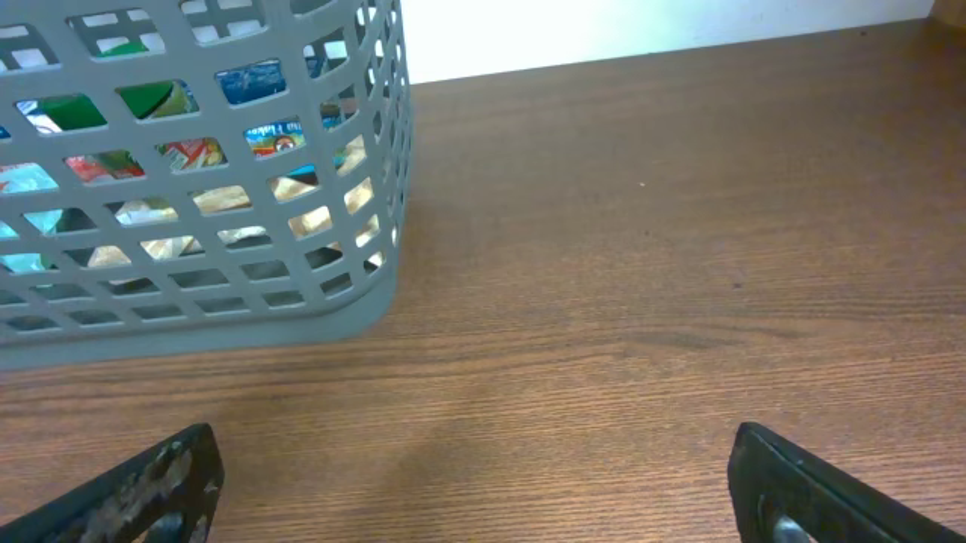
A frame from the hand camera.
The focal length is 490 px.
up or down in the picture so the gripper points at the basket at <206, 122>
Reply in plain English. Up, toward the basket at <206, 122>.
how far do the fingers have to go forward to get to the basket at <206, 122>
[inches] Roughly is fine. Reply in plain English. 4 inches more.
Which way should I jog the tool to line it up with the basket at <206, 122>, left or right? Reply in plain English. Should be left.
